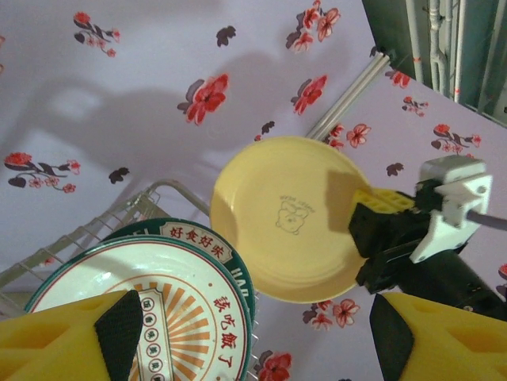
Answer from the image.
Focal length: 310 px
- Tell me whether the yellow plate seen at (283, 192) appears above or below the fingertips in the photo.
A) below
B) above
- B)
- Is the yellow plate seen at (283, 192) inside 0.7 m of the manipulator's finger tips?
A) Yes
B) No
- A)
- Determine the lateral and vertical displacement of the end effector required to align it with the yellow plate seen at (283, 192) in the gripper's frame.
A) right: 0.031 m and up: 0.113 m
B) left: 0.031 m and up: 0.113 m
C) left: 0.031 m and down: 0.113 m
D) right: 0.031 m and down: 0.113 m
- D)
